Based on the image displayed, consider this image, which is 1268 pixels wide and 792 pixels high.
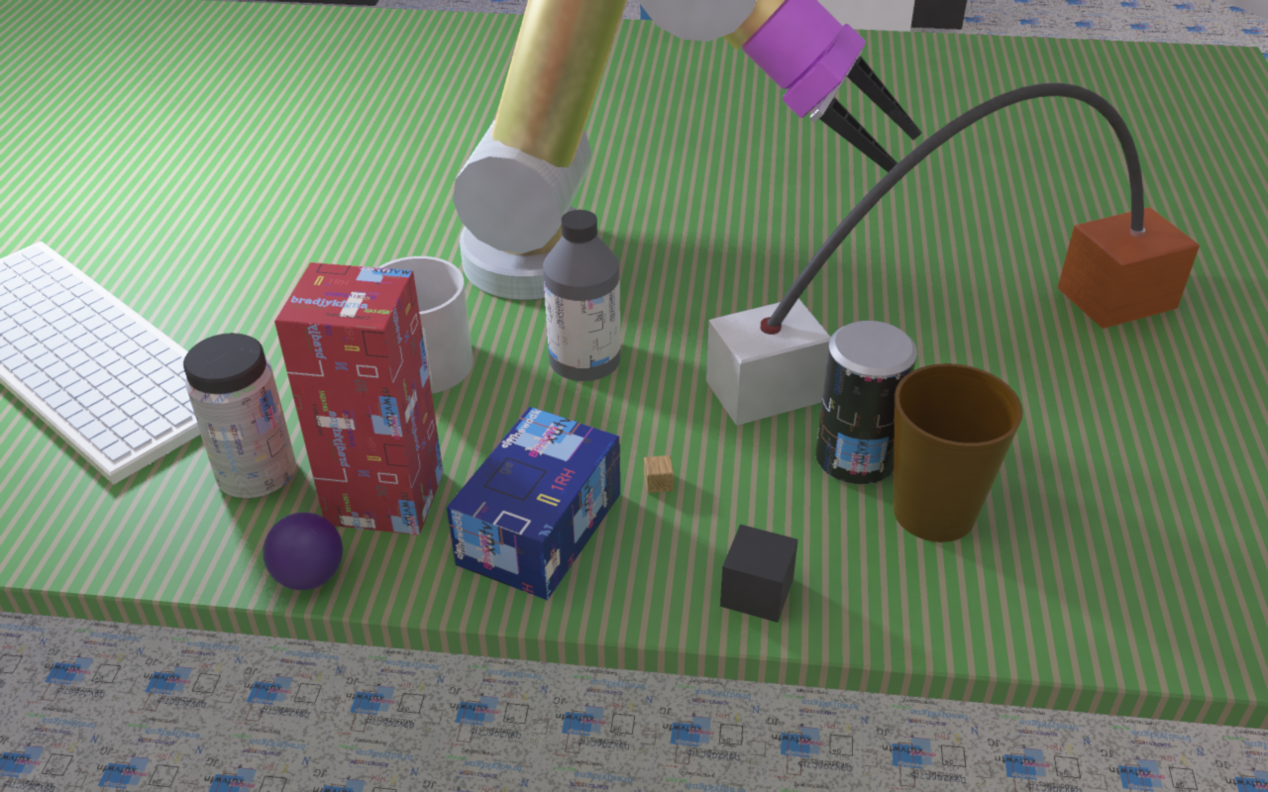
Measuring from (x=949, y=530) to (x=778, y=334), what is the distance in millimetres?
215

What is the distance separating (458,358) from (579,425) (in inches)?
6.89

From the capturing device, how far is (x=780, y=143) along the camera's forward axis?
140.4cm

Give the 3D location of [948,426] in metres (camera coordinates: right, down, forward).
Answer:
(0.244, 0.023, 0.950)

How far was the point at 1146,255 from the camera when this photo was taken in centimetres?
109.7

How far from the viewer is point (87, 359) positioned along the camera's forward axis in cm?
108.6

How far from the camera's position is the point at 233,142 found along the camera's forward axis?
1.413 metres

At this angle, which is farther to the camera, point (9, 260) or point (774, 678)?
point (9, 260)

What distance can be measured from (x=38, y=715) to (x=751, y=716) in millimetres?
1116

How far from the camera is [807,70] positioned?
1008 millimetres

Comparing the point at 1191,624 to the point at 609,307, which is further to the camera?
the point at 609,307

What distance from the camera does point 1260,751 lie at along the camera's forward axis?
73.16 inches

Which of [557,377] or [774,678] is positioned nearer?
[774,678]

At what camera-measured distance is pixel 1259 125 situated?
56.26 inches

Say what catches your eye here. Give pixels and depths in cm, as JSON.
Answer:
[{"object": "can", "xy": [862, 401], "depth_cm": 92.4}]

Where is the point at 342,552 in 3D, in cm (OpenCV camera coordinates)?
(-21.4, 11.5, 90.0)

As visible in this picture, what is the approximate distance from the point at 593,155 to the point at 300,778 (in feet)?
3.470

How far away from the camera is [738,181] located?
4.398 feet
